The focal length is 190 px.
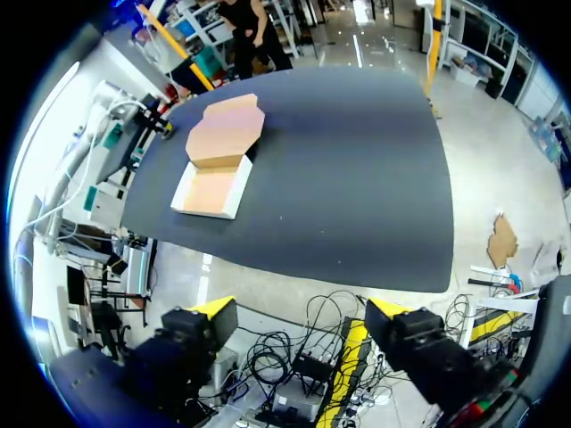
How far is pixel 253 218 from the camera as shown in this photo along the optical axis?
38.1 cm

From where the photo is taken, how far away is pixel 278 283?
42.98 inches

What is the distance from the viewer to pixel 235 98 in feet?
1.27

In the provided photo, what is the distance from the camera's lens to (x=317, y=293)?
101.8 centimetres

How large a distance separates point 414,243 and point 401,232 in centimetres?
3.2

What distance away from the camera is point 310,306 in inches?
39.65

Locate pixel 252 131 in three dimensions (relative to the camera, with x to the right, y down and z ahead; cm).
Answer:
(-10.3, -22.0, 37.2)

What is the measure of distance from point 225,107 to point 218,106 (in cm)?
3.1

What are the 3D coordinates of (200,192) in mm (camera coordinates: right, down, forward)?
(-262, -99, 443)

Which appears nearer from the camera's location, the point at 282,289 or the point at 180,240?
the point at 180,240

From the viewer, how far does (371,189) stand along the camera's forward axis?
33.5 cm

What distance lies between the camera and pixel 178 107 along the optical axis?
2.296 feet

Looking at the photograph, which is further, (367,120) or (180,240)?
(180,240)

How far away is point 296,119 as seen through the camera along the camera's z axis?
0.43 metres

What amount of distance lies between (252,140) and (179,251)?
4.712 feet

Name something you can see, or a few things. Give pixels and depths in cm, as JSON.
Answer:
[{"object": "box", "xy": [213, 190], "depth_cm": 43.0}]

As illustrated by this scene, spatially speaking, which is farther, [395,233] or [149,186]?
[149,186]

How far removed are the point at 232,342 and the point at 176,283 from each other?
0.78 m
